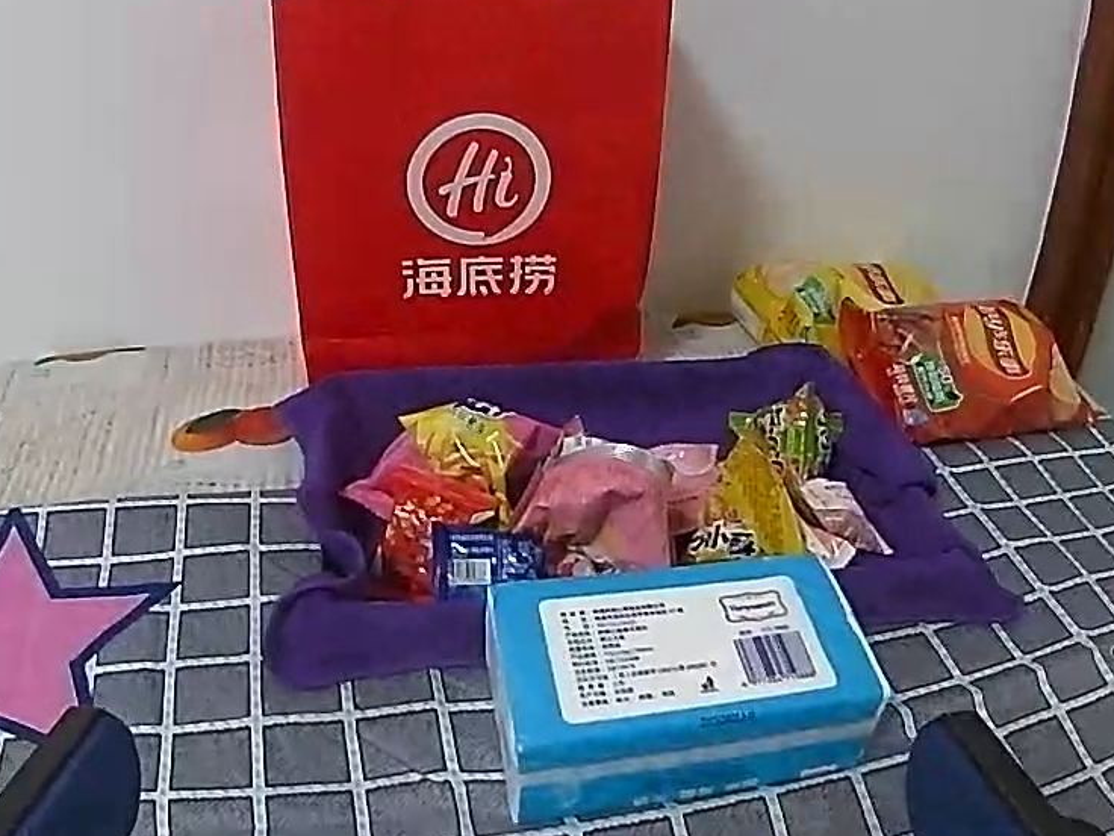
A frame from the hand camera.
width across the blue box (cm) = 10
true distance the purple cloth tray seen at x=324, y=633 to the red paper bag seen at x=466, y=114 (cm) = 30
